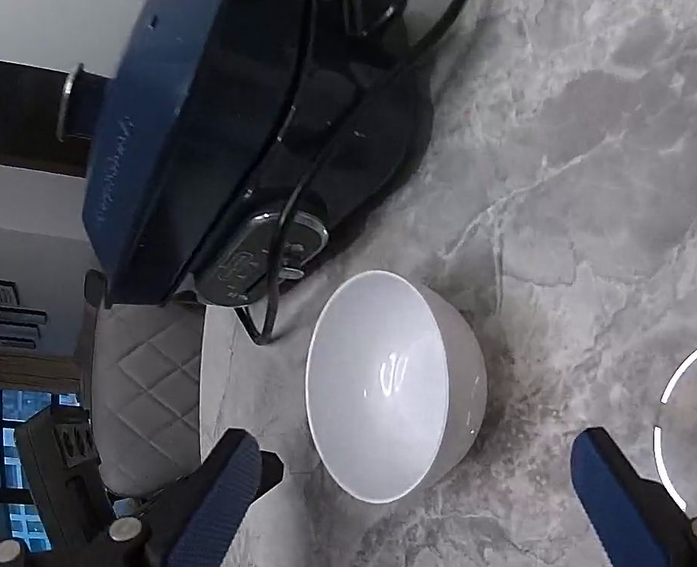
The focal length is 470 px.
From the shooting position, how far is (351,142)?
291 mm

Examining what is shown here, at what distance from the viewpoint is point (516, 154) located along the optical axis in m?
0.239

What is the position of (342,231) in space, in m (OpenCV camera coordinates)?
(-0.005, -0.040, 0.363)

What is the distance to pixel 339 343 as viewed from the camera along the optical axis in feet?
0.884

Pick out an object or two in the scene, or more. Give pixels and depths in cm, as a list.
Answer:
- white bowl [393, 387]: 26.9 cm
- padded chair [145, 383]: 101.6 cm

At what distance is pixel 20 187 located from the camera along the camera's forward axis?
1719 millimetres

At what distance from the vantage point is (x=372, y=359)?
273mm

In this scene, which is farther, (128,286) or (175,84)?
(128,286)

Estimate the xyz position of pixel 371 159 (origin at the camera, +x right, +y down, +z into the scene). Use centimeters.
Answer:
(1.4, -8.2, 30.3)

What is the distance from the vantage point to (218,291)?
38.8 centimetres

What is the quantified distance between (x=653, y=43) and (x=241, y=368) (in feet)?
1.563

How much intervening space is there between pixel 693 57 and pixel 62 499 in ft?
1.346

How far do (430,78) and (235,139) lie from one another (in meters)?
0.142

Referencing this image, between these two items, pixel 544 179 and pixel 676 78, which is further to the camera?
pixel 544 179

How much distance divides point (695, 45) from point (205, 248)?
336 mm

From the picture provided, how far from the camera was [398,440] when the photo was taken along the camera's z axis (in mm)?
252

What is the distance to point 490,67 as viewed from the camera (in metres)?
0.262

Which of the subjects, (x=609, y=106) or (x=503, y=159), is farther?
(x=503, y=159)
